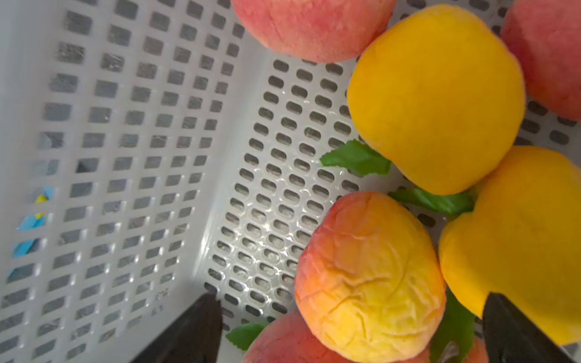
depth reading for the spot at (52, 91) (m): 0.123
the spot at (141, 21) z distance from camera (m): 0.133
the spot at (0, 39) range from camera (m): 0.111
